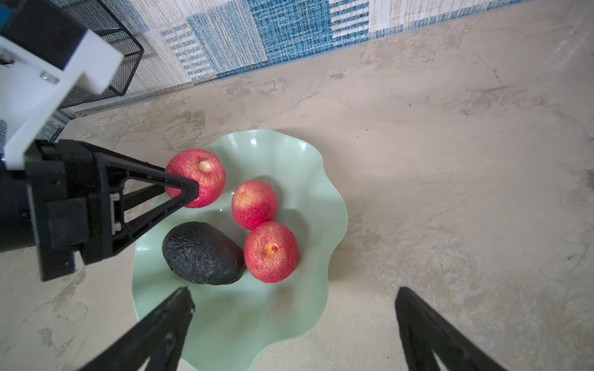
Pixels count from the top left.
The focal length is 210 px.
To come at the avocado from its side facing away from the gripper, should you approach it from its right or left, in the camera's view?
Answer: Left.
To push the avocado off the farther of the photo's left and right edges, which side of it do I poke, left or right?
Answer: Left.
